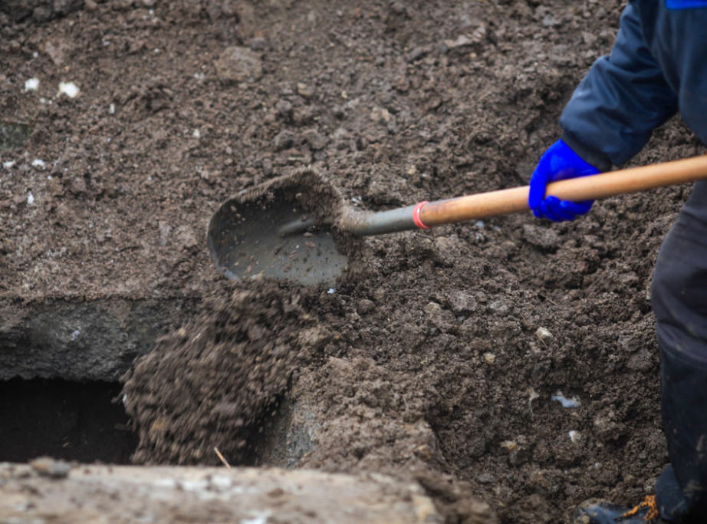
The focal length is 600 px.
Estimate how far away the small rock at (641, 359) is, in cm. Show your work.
Opposite edges: (626, 363), (653, 363)
Physical size ≈ 10.7 cm
Apparent size = 653 - 626 = 27 px
Depth = focal length · physical size / apparent size = 600 · 10.7 / 27 = 237.8 cm
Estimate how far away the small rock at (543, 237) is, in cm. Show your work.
Opposite edges: (522, 233), (560, 243)
Physical size ≈ 19.8 cm
Apparent size = √((560 - 522)² + (243 - 233)²) = 39 px
Depth = focal length · physical size / apparent size = 600 · 19.8 / 39 = 304.6 cm
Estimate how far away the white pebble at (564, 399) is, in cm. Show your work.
Opposite edges: (552, 395), (579, 406)
Physical size ≈ 11.6 cm
Apparent size = √((579 - 552)² + (406 - 395)²) = 29 px
Depth = focal length · physical size / apparent size = 600 · 11.6 / 29 = 240.0 cm
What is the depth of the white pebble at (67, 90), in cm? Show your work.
Opposite edges: (58, 89), (79, 89)
Physical size ≈ 11.9 cm
Apparent size = 79 - 58 = 21 px
Depth = focal length · physical size / apparent size = 600 · 11.9 / 21 = 340.0 cm
